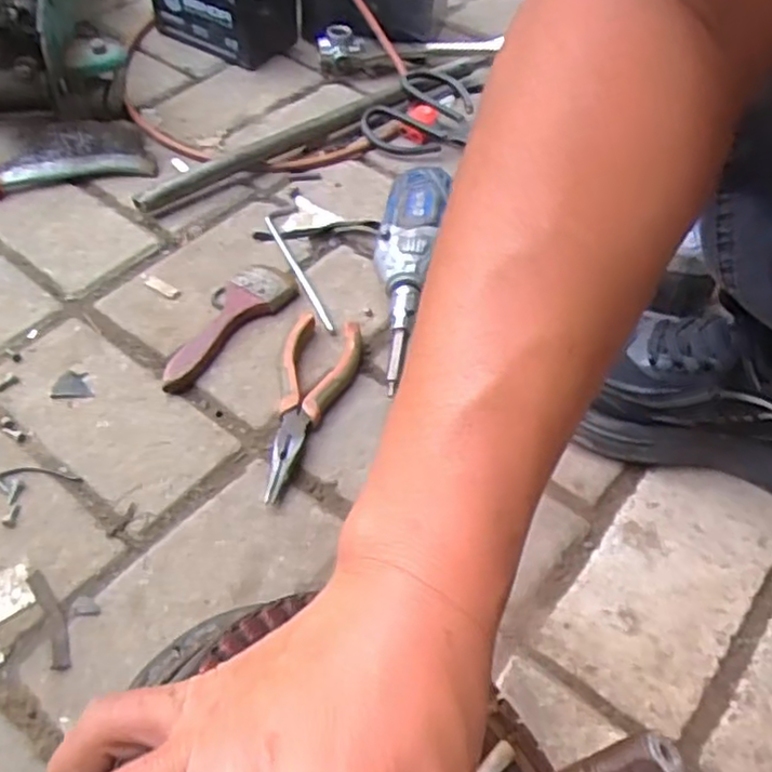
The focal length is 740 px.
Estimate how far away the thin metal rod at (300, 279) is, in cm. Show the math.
Edge pixels: (266, 216), (333, 334)
Real size across the view ≈ 11.0 cm
Apparent size = √((333 − 266)² + (334 − 216)²) = 136 px
Depth = focal length × real size / apparent size = 740 × 11.0 / 136 = 59.9 cm
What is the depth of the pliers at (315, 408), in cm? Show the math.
Edge pixels: (314, 314), (269, 506)
Real size across the view ≈ 13.4 cm
Apparent size = √((314 − 269)² + (506 − 314)²) = 197 px
Depth = focal length × real size / apparent size = 740 × 13.4 / 197 = 50.3 cm
